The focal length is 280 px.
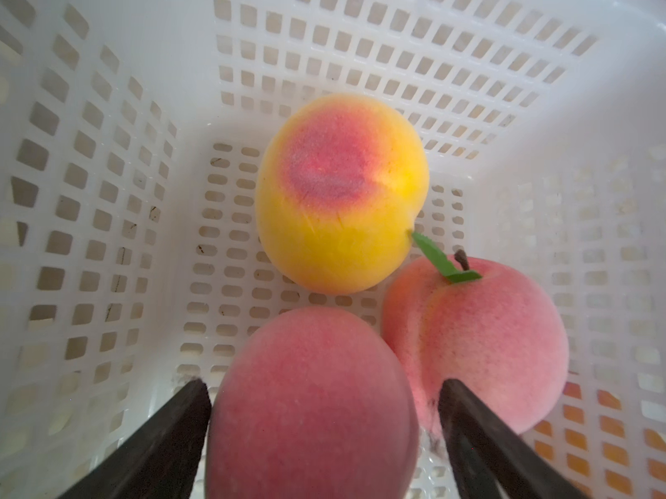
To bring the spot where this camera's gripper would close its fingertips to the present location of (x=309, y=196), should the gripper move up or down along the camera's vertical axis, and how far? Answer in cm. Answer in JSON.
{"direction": "up", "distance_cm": 6.5}

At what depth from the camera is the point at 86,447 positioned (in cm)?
8.8

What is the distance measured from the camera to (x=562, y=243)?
0.535 feet

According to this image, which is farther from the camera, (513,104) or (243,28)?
(513,104)

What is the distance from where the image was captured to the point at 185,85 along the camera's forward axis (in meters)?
0.118

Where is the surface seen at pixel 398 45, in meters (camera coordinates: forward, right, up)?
(0.123, 0.029, 0.085)

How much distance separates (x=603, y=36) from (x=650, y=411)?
152 mm

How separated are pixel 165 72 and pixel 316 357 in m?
0.116

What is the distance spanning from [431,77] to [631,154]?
0.342 feet

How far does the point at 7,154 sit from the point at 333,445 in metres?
0.101

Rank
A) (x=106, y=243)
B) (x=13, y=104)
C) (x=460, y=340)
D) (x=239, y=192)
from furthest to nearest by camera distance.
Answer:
(x=239, y=192) → (x=460, y=340) → (x=106, y=243) → (x=13, y=104)

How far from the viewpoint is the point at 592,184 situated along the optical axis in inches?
6.06

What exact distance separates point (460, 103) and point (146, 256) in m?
0.166

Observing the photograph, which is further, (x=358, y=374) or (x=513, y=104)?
(x=513, y=104)

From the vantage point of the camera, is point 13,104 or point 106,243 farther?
point 106,243

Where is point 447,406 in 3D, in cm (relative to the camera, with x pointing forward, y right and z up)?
(9.6, 3.7, -4.8)

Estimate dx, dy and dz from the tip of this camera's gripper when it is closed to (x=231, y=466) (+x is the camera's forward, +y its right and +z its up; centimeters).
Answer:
(-2.0, -2.3, -0.8)

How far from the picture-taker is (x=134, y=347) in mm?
106

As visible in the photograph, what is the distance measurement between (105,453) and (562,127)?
254 millimetres

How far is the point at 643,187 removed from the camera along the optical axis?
0.453ft

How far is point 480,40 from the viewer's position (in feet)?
0.401

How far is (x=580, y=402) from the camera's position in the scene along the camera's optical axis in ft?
0.488

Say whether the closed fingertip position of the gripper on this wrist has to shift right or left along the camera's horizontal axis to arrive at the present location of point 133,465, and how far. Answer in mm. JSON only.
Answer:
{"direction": "left", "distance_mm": 39}

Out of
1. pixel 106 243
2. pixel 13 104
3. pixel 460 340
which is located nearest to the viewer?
pixel 13 104

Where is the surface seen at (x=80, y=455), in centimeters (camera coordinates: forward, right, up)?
(8.7, -8.0, -6.1)

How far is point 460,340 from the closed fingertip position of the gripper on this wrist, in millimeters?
57

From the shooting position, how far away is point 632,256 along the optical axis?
0.139 meters
